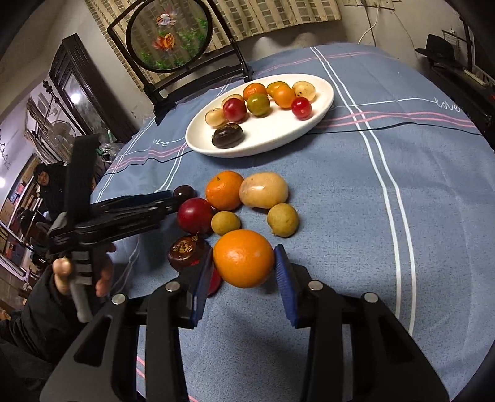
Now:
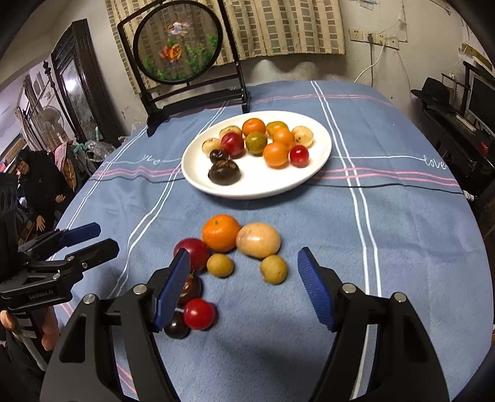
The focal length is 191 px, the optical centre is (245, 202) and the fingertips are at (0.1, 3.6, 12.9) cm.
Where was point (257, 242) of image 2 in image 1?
[261, 190]
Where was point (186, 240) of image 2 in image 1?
[189, 200]
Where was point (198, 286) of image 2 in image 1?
[204, 249]
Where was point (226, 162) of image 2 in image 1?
[228, 125]
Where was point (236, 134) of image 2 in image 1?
[236, 100]
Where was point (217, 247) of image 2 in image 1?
[221, 204]
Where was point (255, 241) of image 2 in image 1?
[258, 190]
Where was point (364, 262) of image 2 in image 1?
[386, 203]
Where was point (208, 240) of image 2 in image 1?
[211, 197]
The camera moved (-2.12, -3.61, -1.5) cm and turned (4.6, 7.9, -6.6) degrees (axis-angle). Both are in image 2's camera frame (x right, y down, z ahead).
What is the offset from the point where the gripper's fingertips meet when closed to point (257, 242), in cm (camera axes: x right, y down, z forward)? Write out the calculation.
Same point in image 1: (261, 190)
Lens distortion: small
Corrected for the turn = (261, 190) rotated by (-4.6, -7.9, 6.6) degrees = (235, 206)
Shift in y = 206 - 242 = -36 px
Pixels from centre = 206 - 202 = 4 px
Depth = (focal length * move down - pixels from centre * move ahead) / shift = (191 * (-3.61) - 4 * (-1.5)) / (-36) = (-689.51 - (-6)) / (-36) = -683.51 / (-36) = 19.0 cm
Right of the camera ≈ 1.3 cm
Down from the camera ≈ 4.1 cm
From the fingertips = (right, down, depth) - fingertips = (1.3, 4.1, 19.0) - (0.1, 3.6, 12.9) = (1.2, 0.5, 6.1) cm
Between the fingers? no
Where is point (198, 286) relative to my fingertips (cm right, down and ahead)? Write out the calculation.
Same point in image 1: (204, 249)
Lens distortion: small
Corrected for the turn = (204, 249) rotated by (-4.6, -7.9, 6.6) degrees = (168, 261)
Shift in x = 168 - 198 = -30 px
Pixels from centre = 168 - 245 = -77 px
Depth = (focal length * move right - pixels from centre * move ahead) / shift = (191 * (-2.12) - (-77) * (-1.5)) / (-30) = (-404.92 - 115.5) / (-30) = -520.42 / (-30) = 17.3 cm
Right of the camera ≈ -4.7 cm
Down from the camera ≈ 8.5 cm
From the fingertips = (right, down, depth) - fingertips = (-4.7, 8.5, 17.3) - (0.1, 3.6, 12.9) = (-4.8, 4.9, 4.4) cm
Between the fingers? no
